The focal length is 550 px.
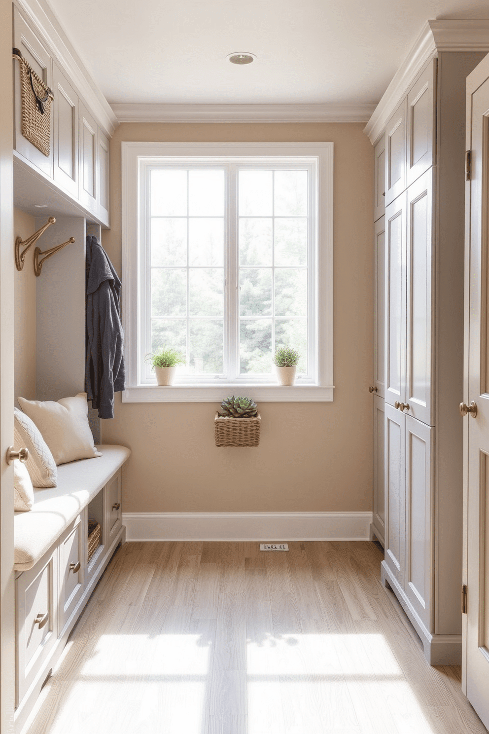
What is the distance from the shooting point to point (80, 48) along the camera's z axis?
2557 millimetres

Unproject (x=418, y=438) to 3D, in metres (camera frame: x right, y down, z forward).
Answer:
(0.75, 0.31, 2.34)

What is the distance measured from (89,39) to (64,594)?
95.6 inches

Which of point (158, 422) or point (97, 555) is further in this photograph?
point (158, 422)

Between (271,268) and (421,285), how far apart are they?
1.33m

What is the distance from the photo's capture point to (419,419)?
2.31 meters

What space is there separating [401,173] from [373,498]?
1.92 meters

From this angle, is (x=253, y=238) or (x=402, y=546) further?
(x=253, y=238)

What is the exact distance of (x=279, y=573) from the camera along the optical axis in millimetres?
2939

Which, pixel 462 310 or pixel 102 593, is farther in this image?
pixel 102 593

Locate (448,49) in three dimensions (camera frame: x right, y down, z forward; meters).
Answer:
(0.80, -1.25, 2.15)

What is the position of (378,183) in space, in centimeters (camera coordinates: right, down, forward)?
(80, -109, 325)

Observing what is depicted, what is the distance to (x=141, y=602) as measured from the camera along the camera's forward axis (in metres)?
2.63

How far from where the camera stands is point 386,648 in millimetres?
2248

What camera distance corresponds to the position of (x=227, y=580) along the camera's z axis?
9.36 ft

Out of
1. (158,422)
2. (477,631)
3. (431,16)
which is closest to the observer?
(477,631)

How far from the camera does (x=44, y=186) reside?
2.23 m

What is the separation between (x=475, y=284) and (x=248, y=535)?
2.18m

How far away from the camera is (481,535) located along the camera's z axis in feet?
5.92

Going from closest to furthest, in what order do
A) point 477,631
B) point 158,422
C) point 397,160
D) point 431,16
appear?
point 477,631 → point 431,16 → point 397,160 → point 158,422

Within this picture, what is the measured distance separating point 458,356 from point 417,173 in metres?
0.81

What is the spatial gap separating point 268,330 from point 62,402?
1355mm

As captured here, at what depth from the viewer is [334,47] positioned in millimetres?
2561
